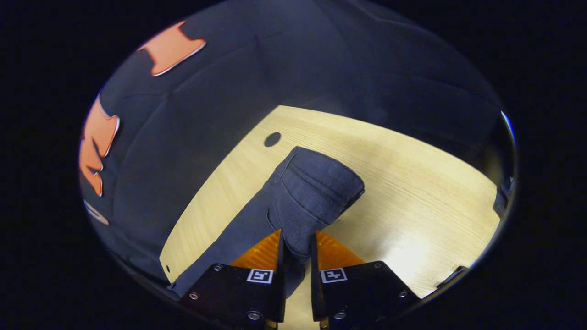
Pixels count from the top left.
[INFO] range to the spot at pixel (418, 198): 6.5 inches
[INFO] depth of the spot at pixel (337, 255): 3.4 inches
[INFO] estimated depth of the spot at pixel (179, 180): 15.1 inches
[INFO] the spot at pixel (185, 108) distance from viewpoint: 11.3 inches
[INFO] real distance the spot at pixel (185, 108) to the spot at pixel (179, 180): 10.4 inches
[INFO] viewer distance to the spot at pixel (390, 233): 6.3 inches
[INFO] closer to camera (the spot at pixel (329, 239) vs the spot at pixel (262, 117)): the spot at pixel (329, 239)
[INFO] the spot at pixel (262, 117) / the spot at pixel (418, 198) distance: 19.8 inches
